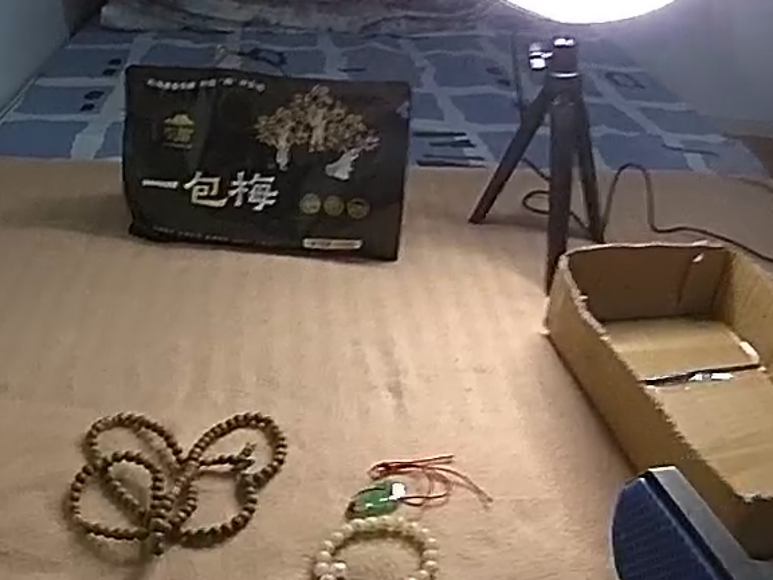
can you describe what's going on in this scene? a few items are laid out on a tan cloth surface, with beaded jewelry and a green pendant-like piece on red cord toward the front. behind them are a black printed package standing up, a small black tripod and an open cardboard box. a bright light shines from the top, and part of a blue and dark gripper shows at the bottom right.
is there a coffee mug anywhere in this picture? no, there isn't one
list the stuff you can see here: black printed package, tripod, cardboard box, brown bead strand, pearly bead bracelet, green piece on red cord, bright light, cable
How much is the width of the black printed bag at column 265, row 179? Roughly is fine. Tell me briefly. Approximately 0.15 metres.
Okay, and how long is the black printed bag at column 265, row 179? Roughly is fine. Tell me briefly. It measures roughly 0.23 metres.
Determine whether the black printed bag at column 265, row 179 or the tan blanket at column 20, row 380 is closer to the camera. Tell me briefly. Going with the tan blanket.
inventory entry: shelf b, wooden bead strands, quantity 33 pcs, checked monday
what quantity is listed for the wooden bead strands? 33 pcs
